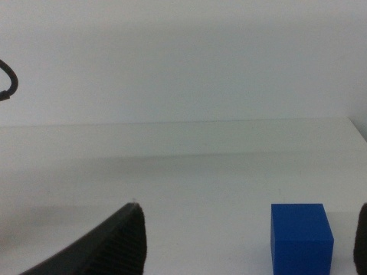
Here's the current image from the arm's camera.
**Question:** Sideways distance, fingertips to the blue cube at (x=301, y=237)?
**Answer:** right: 5.3cm

**Question:** Estimate how far from the lens the blue cube at (x=301, y=237) is.
**Answer:** ~29.5cm

**Question:** From what the wrist cam shows, up or down to be dead-on the blue cube at (x=301, y=237)?
**Answer:** down

